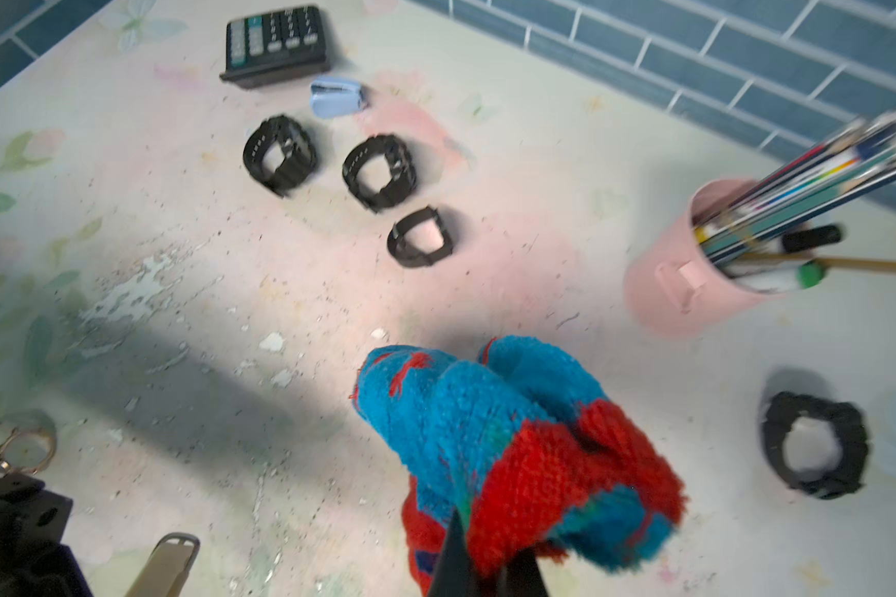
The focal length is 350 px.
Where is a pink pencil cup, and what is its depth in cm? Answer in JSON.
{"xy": [680, 296], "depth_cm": 28.5}
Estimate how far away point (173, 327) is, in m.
0.337
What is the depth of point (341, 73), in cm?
45.2
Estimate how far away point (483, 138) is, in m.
0.428
